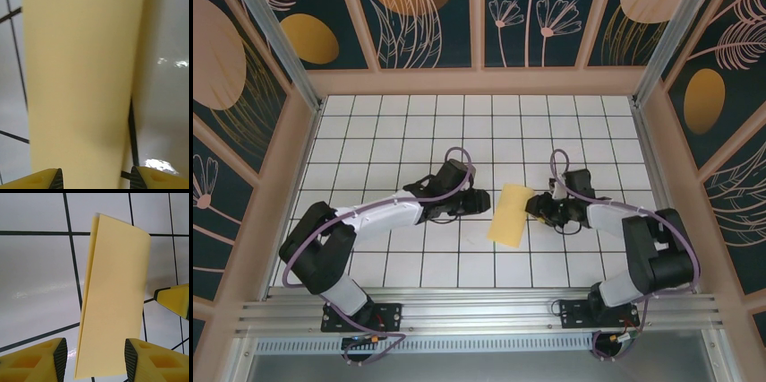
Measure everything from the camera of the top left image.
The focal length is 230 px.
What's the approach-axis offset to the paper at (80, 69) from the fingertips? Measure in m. 0.049 m
